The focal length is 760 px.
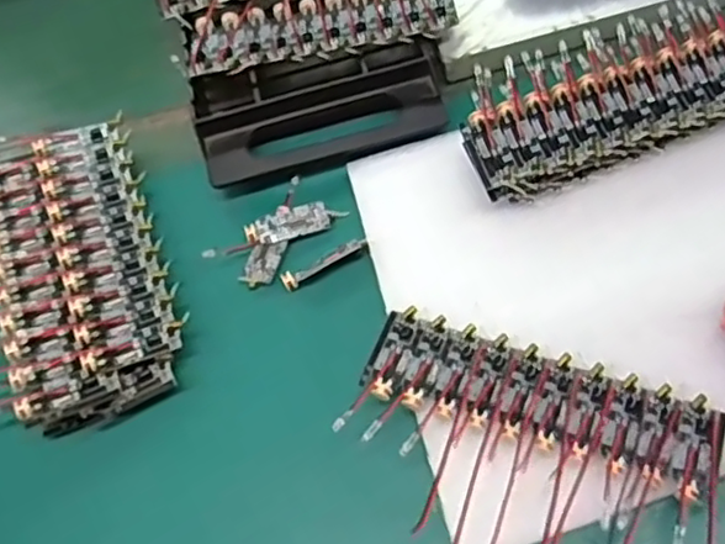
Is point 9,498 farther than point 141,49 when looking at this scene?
No

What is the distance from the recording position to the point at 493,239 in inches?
15.50

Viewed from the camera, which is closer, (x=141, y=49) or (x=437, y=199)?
(x=437, y=199)

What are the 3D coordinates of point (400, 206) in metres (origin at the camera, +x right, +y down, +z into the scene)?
(0.022, -0.036, 0.417)

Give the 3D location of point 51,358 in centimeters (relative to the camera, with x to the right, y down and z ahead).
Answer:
(-14.6, 4.0, 39.6)

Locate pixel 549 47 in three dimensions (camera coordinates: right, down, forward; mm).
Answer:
(103, -124, 403)

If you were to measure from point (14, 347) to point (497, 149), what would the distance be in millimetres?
254

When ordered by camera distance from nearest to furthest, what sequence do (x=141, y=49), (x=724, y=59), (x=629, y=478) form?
(x=629, y=478) < (x=724, y=59) < (x=141, y=49)

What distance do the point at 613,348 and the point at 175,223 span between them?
0.243 meters

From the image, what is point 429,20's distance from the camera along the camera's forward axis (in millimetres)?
430

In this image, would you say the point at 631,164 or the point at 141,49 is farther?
the point at 141,49

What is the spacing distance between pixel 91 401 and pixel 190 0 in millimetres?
239

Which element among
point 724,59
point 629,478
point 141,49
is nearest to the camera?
point 629,478

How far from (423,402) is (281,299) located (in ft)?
0.320

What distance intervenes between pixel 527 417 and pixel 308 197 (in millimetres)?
174

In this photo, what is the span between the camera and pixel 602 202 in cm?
38.8

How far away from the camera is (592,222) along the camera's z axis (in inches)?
15.15

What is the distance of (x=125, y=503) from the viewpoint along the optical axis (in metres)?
0.382

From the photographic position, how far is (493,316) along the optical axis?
369mm

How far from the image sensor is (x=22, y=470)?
1.291 feet

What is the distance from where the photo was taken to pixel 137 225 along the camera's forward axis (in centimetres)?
43.1

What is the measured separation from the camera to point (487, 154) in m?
0.387

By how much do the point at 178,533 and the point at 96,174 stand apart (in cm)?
19.9
